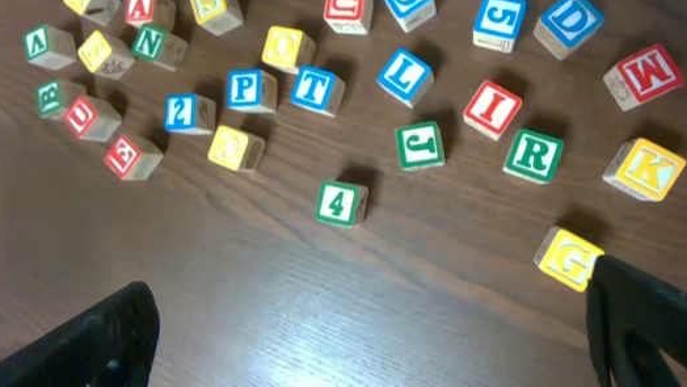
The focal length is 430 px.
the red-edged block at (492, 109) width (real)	29mm.
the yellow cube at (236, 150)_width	40mm.
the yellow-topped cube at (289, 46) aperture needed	39mm.
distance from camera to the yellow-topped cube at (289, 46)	338mm.
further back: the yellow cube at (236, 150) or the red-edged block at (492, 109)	The yellow cube.
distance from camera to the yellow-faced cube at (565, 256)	270mm.
